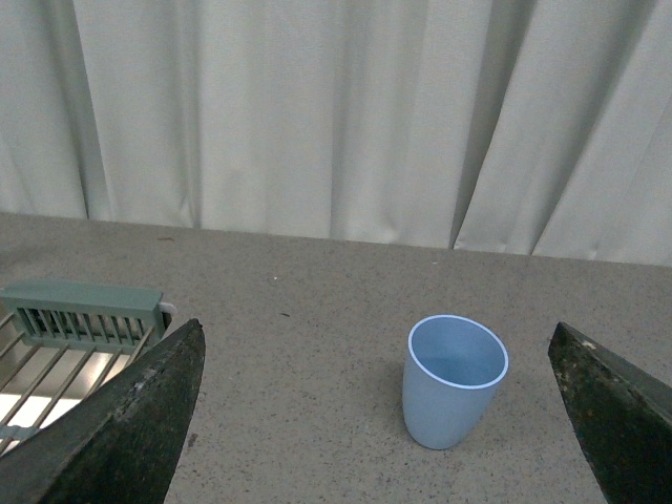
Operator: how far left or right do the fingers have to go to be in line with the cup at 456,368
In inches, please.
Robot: 4.0 inches right
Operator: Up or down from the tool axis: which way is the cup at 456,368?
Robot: down
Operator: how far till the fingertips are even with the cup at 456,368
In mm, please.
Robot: 202 millimetres
